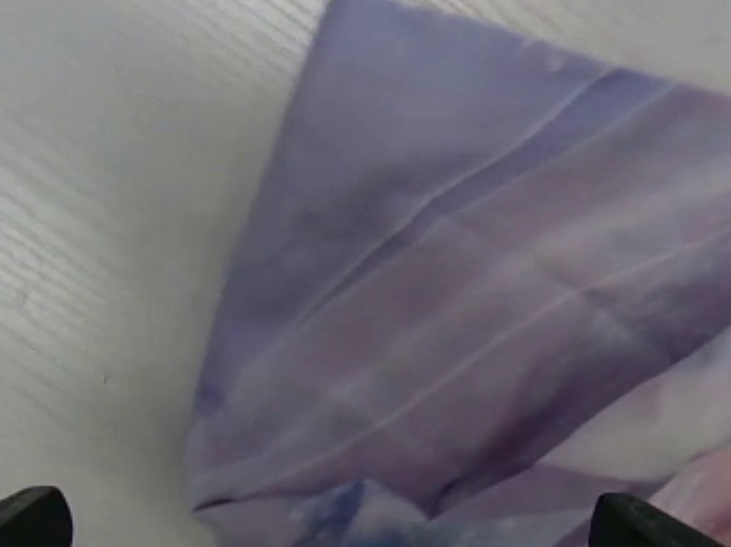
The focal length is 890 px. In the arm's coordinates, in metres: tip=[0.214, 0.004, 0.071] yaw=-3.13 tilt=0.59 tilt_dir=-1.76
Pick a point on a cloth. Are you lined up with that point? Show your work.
Cloth: pixel (539, 279)
Going straight down, the gripper lands at: (308, 410)
Offset right in the picture ~ 0.051 m
Offset up in the picture ~ 0.029 m
Picture right, in the arm's axes = (cos(yaw), sin(yaw)) = (cos(-3.13), sin(-3.13)) = (-1.000, -0.012)
Picture up, in the arm's axes = (-sin(yaw), cos(yaw)) = (0.012, -1.000)
Move = offset right * picture right + offset up * picture up = 0.051 * (-1.000, -0.012) + 0.029 * (0.012, -1.000) = (-0.051, -0.030) m
New position = tip + move = (0.214, 0.004) + (-0.051, -0.030) = (0.163, -0.026) m
Distance to move = sqrt((-0.051)**2 + (-0.030)**2) = 0.059 m
Lined up (within 0.02 m)? 0.059 >= 0.02, so no
